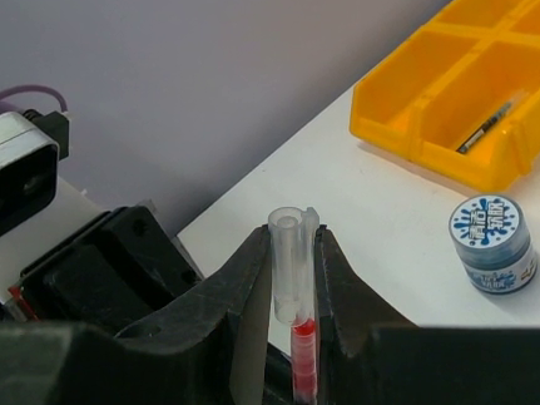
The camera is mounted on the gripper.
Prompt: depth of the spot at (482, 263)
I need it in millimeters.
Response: Depth: 410 millimeters.

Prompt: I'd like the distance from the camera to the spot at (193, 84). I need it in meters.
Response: 0.727 meters from the camera.

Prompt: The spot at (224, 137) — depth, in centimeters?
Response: Roughly 78.4 centimeters.

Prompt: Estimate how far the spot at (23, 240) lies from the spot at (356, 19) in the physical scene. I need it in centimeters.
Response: Looks like 72.2 centimeters.

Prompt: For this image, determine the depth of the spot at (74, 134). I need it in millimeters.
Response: I'd estimate 680 millimeters.

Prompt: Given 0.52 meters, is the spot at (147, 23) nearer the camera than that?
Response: Nope.

